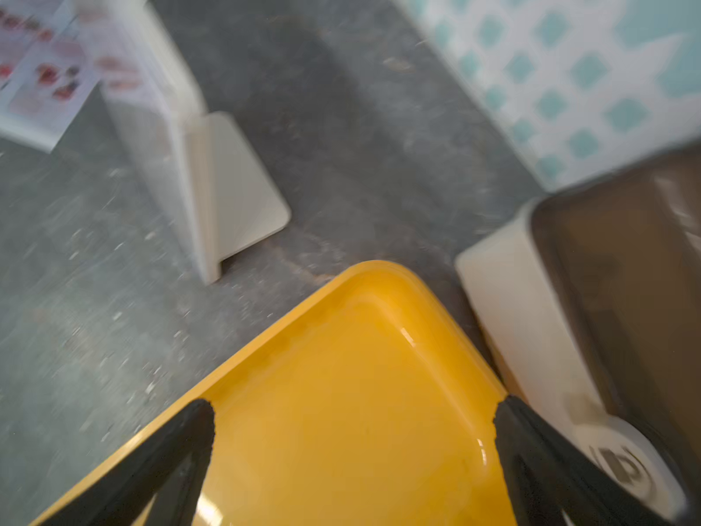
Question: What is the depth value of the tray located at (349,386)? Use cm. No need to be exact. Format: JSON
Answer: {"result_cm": 30}

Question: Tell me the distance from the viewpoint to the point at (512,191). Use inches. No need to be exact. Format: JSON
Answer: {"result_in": 15}

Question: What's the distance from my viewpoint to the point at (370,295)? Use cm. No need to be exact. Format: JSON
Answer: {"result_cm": 31}

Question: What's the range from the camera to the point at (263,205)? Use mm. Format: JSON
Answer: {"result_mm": 326}

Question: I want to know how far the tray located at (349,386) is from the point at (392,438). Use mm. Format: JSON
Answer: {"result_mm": 63}

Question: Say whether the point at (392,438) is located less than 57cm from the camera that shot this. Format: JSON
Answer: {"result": true}

